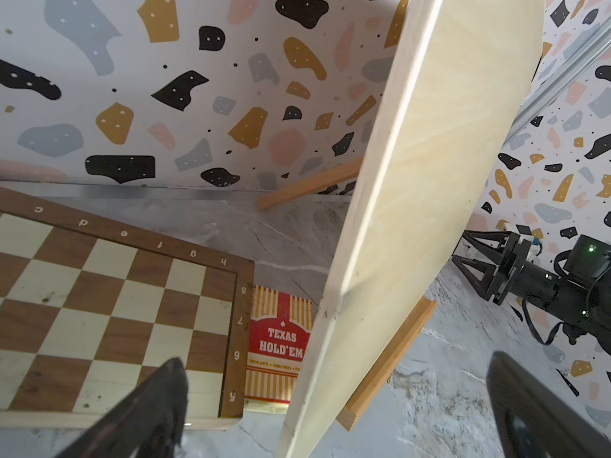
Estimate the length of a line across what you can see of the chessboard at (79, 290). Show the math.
Real size: about 13.0 cm
Opposite edges: (78, 426), (81, 211)
Size in the image = sqrt((81 - 78)^2 + (426 - 211)^2) = 215 px
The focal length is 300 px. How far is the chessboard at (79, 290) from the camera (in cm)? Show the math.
Depth = focal length * real size / size in the image = 300 * 13.0 / 215 = 18.1 cm
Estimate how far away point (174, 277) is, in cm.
23.2
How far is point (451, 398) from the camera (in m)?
0.36
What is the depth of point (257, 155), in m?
0.38
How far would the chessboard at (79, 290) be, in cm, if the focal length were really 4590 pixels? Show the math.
Depth = focal length * real size / size in the image = 4590 * 13.0 / 215 = 277.5 cm
